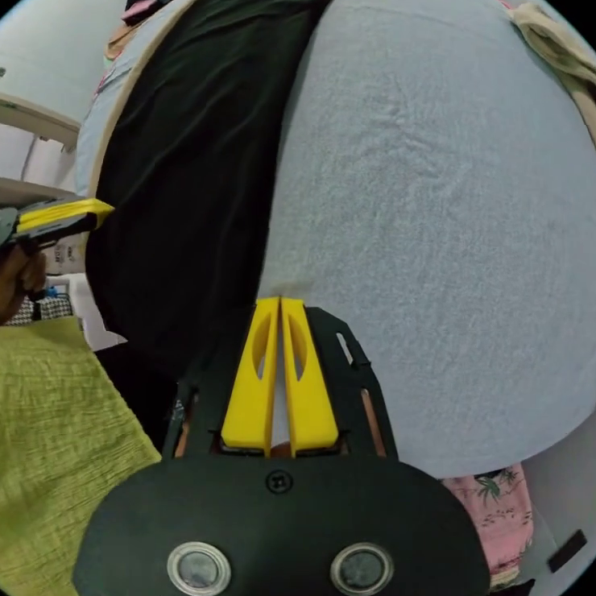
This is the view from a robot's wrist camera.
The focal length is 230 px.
If you measured from the camera, would the point at (122, 279) or the point at (441, 323) be closer? Use a full sentence. Of the point at (441, 323) and the point at (122, 279), the one nearer the lens is the point at (441, 323).
What's the distance between the point at (159, 349) and the point at (101, 216)? Use a full sentence. The segment joining the point at (159, 349) and the point at (101, 216) has a length of 298 mm.
So how far away from us is the point at (417, 420) in this picture? Use a full sentence. The distance between the lens and the point at (417, 420) is 291 mm.
Tell me the distance from the camera to the point at (124, 317). Use a full sentence. The z-distance from the camera to the point at (124, 317) is 376 mm.
Is the point at (237, 157) nearer to the camera than the point at (159, 349), or the other way round? Use a full sentence. Weighing the point at (159, 349) against the point at (237, 157) for camera distance, the nearer is the point at (237, 157).
How far back from the lens is the point at (101, 216)? Use a full sentence. From the viewpoint of this photo, the point at (101, 216) is 334 mm away.
